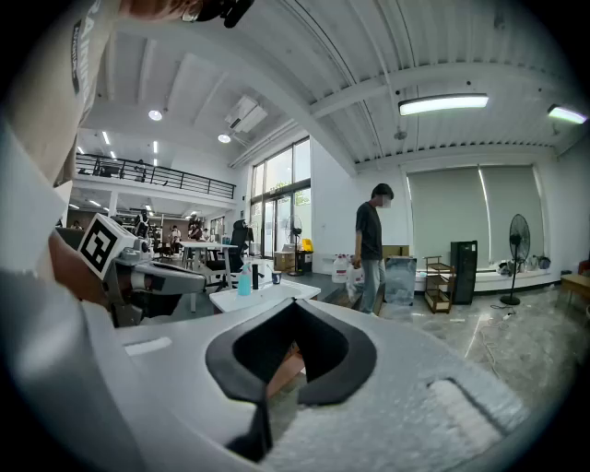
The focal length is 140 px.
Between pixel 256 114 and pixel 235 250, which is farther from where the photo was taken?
pixel 256 114

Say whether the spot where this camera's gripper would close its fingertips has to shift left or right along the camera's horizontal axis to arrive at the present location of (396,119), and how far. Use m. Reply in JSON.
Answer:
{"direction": "right", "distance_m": 1.500}

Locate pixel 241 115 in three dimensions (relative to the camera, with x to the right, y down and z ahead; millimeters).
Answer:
(-1718, -3809, 3592)

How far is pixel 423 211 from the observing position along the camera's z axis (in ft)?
7.00

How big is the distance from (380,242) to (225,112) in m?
6.64

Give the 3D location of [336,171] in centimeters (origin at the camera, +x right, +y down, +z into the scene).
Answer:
(102.7, -154.2, 328.4)

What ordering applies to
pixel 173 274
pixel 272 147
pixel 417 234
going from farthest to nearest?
pixel 272 147 > pixel 417 234 > pixel 173 274

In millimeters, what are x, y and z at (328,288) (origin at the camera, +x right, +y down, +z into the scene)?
(573, 939, 2272)

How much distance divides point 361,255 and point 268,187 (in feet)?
15.95

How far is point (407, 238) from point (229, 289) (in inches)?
122.64

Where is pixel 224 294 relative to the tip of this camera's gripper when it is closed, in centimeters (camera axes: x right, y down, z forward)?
(-42.3, 32.1, 65.6)

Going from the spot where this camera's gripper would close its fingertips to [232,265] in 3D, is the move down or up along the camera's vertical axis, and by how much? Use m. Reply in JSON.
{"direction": "down", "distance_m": 0.405}

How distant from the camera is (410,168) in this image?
7.192ft

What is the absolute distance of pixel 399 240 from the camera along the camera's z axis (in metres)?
2.38

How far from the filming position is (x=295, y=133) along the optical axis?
414.7cm

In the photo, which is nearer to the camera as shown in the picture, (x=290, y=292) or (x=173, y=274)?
(x=173, y=274)

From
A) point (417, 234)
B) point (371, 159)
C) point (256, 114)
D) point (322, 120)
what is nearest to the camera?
point (322, 120)

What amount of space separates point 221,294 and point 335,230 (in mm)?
2948

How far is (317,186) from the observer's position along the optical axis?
3.63m

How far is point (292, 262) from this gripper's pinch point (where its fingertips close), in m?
3.72

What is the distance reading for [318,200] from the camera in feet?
11.86

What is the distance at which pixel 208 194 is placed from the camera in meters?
5.60

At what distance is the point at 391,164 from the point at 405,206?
0.95 m

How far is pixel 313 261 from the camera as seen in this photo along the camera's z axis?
351.6 cm

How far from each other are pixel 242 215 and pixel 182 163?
3596mm

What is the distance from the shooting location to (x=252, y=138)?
5.45 meters

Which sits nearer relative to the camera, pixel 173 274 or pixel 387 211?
pixel 173 274
